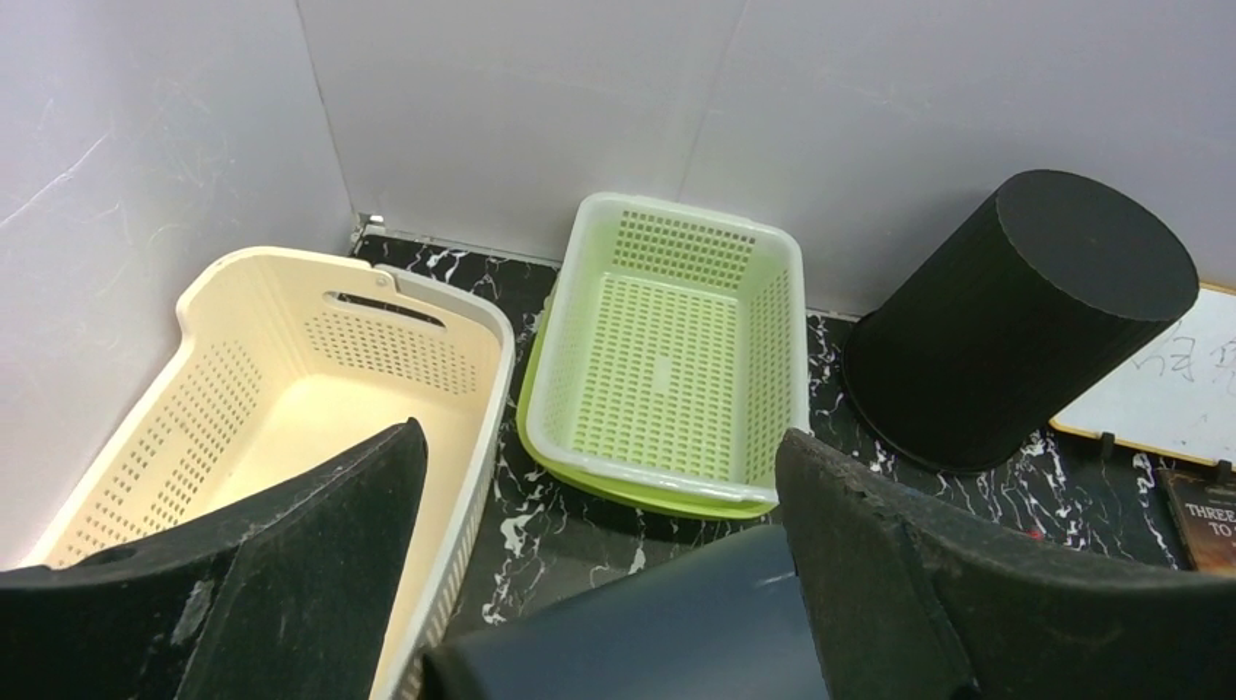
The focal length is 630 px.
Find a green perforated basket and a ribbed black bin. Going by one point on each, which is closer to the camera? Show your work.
Green perforated basket: at (666, 401), depth: about 71.2 cm
Ribbed black bin: at (1057, 280), depth: about 52.2 cm
Comparison: 52.2 < 71.2
Answer: ribbed black bin
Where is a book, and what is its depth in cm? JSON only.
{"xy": [1203, 502], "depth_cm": 73.8}
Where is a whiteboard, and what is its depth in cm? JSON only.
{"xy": [1160, 401], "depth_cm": 74.7}
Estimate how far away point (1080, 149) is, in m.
0.63
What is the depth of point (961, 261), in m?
0.60
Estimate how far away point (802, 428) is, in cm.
60.0
